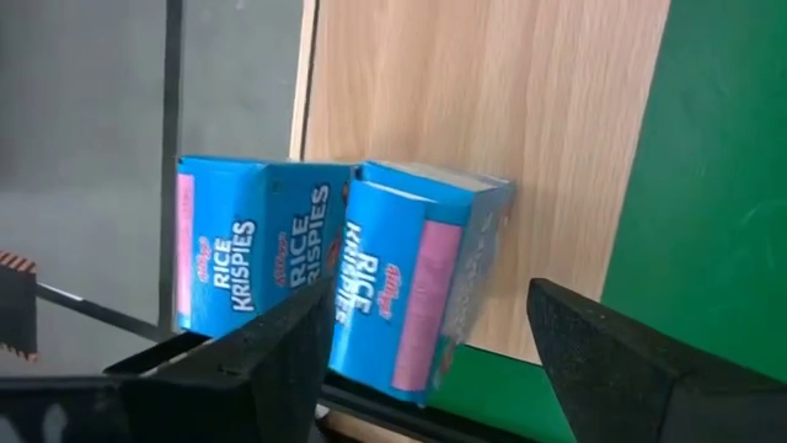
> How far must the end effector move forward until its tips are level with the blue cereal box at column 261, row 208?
3.9 cm
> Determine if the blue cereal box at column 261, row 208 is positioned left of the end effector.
Yes
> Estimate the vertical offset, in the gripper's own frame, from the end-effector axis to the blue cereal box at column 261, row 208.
1.3 cm up
